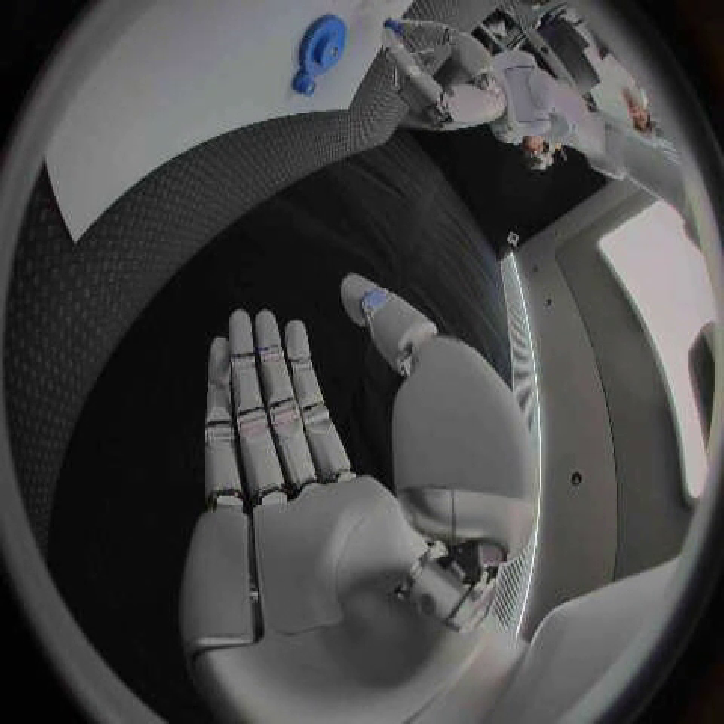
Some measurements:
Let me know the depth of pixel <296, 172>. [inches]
11.1in.
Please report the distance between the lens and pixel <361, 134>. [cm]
36.7cm.
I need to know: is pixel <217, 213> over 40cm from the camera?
No.
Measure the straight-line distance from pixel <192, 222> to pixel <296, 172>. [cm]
20.0cm.
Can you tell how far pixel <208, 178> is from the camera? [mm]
141mm.
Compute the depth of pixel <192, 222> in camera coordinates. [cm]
15.7cm.
